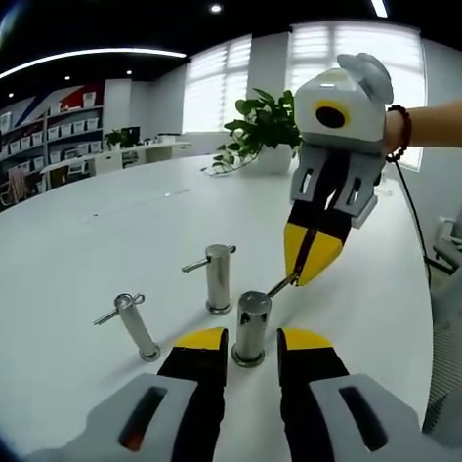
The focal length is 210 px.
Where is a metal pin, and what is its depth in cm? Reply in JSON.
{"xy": [247, 352], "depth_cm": 13.2}
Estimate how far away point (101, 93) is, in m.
2.902
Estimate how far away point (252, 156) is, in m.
0.816
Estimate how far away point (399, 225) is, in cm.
44.4
